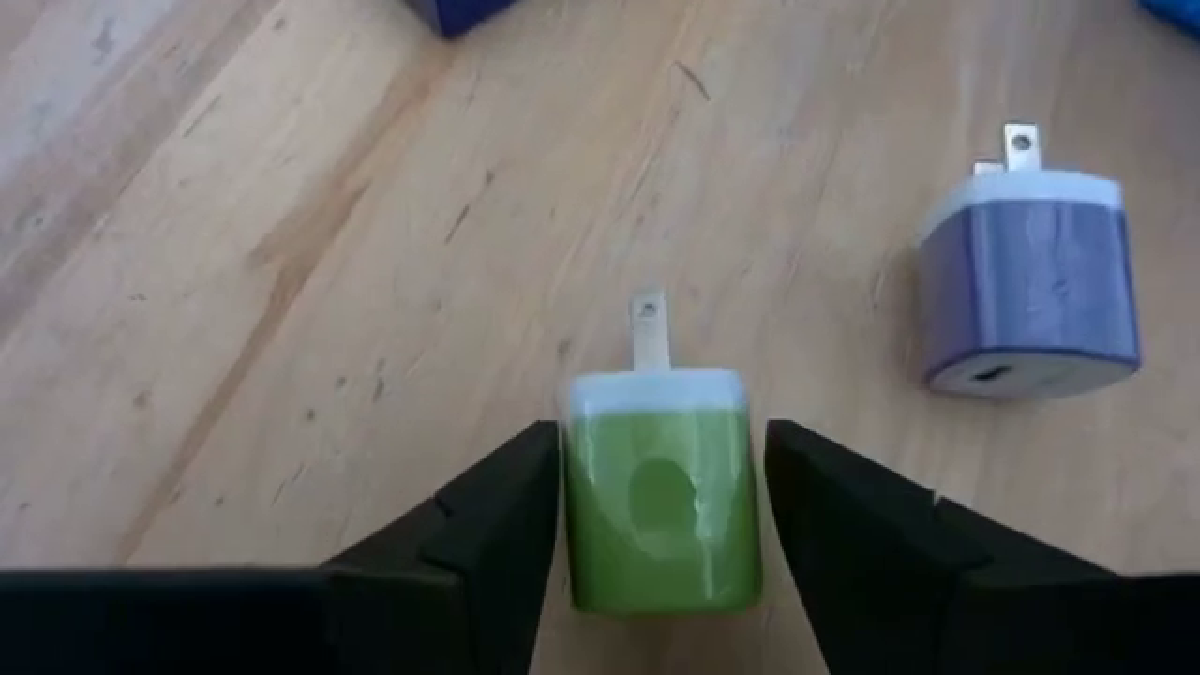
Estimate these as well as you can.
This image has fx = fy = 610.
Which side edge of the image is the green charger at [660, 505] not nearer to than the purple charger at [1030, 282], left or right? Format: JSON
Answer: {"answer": "right"}
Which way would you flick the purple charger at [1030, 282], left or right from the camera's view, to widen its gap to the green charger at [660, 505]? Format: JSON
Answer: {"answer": "right"}
